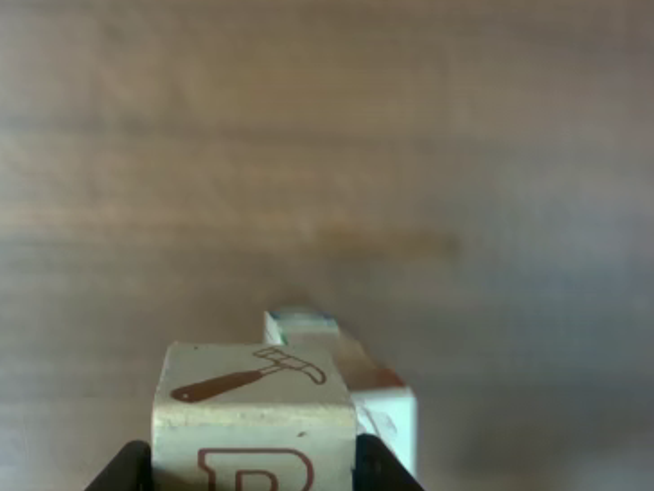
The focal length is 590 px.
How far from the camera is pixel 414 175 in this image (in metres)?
0.31

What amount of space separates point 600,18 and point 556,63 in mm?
33

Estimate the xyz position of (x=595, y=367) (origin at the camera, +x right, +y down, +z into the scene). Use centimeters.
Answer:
(15.2, 7.0, 35.1)

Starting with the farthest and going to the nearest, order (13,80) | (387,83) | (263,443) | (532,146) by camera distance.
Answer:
(532,146) → (387,83) → (13,80) → (263,443)

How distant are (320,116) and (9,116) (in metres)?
0.15

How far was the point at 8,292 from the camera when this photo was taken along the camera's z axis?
0.855 ft

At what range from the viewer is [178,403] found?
0.278 feet

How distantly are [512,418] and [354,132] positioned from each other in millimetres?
184

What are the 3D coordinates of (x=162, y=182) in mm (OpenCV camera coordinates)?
(-79, -30, 274)

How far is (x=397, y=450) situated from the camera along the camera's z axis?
187 millimetres

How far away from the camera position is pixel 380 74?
29.6 centimetres

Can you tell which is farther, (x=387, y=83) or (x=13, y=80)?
(x=387, y=83)

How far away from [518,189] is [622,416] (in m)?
0.15

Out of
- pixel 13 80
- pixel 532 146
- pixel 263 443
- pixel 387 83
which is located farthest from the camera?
pixel 532 146

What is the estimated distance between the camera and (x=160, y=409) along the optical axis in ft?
0.27

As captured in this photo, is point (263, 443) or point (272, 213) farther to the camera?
point (272, 213)

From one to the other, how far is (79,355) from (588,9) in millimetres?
313

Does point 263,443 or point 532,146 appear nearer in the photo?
point 263,443

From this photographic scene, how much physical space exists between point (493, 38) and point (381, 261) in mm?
126

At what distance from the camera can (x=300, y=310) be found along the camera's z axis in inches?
11.81

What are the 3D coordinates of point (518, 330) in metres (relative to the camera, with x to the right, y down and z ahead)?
(0.104, 0.047, 0.335)

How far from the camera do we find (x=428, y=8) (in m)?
0.30

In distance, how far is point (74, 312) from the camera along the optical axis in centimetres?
27.0
